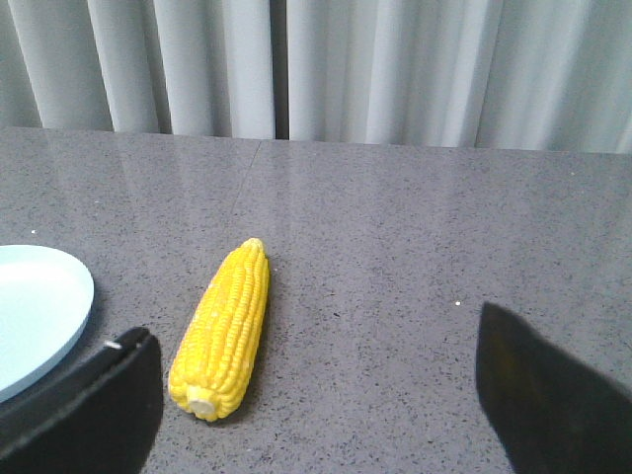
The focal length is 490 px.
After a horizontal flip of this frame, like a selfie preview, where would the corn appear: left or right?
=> right
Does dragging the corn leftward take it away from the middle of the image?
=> yes
